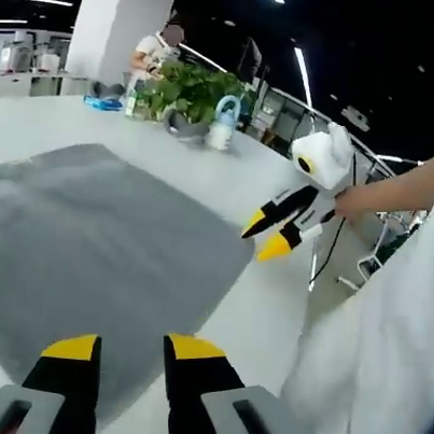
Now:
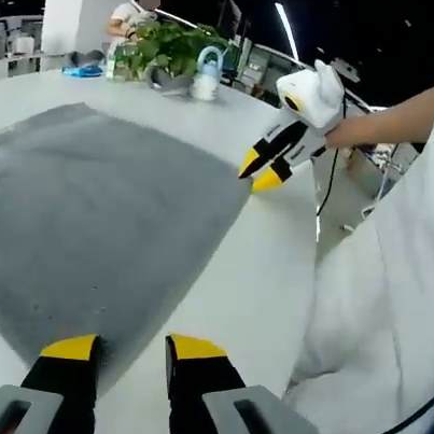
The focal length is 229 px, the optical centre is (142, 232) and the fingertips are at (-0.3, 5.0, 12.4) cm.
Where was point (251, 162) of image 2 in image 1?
[256, 221]
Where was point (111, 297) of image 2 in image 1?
[110, 345]
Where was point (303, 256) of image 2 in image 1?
[290, 329]
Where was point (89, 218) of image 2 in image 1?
[97, 268]
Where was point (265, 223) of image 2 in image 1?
[262, 292]
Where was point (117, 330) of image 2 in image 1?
[116, 378]
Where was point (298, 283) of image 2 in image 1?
[283, 353]
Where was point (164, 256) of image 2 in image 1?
[164, 316]
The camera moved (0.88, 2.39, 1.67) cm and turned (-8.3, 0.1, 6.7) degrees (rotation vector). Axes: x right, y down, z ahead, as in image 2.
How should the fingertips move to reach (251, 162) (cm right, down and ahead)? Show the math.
Same point in image 1: (256, 221)
Lens distortion: too large to triangulate
Depth by eye ≈ 28.5 cm
Right of the camera ≈ 15.4 cm
Down from the camera ≈ -10.0 cm
Offset = (right, down, depth) − fingertips = (15.4, -10.0, 28.5) − (-0.3, 5.0, 12.4) = (15.7, -15.0, 16.1) cm
Would the fingertips close on that exact spot? no
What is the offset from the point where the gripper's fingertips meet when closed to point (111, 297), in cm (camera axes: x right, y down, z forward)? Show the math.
Same point in image 1: (110, 345)
Lens distortion: too large to triangulate
Depth by eye ≈ 14.9 cm
Right of the camera ≈ -2.1 cm
Down from the camera ≈ 4.4 cm
Offset = (right, down, depth) − fingertips = (-2.1, 4.4, 14.9) − (-0.3, 5.0, 12.4) = (-1.8, -0.6, 2.5) cm
Would the fingertips close on that exact spot? no
